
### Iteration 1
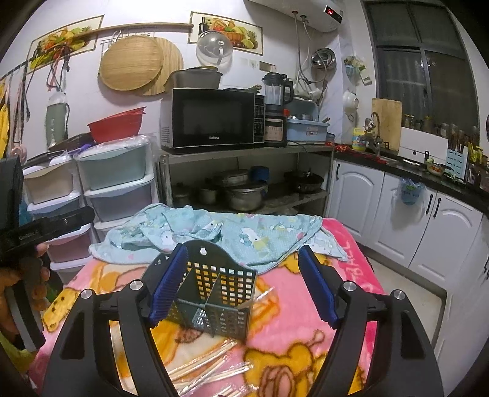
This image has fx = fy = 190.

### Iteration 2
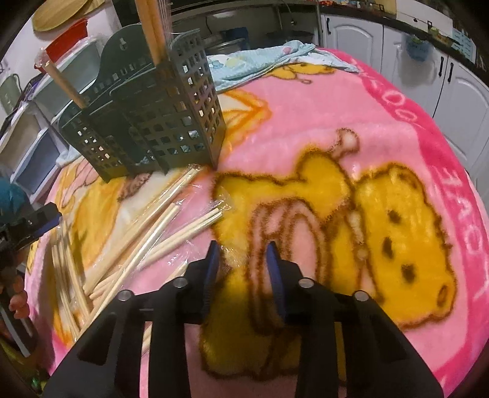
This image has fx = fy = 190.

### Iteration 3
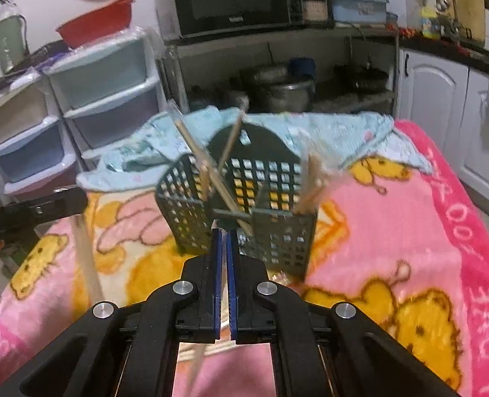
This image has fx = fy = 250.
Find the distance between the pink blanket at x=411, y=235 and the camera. Approximately 30.6 cm.
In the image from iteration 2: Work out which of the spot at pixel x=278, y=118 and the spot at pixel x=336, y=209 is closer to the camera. The spot at pixel x=336, y=209.
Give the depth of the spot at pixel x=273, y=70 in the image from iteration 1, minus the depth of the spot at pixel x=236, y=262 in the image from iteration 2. 106.2 cm.
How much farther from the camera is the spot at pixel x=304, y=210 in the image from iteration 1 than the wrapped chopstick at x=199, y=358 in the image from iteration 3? 124.9 cm.
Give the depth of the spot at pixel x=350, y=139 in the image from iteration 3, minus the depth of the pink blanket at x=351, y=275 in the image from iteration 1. 10.1 cm.
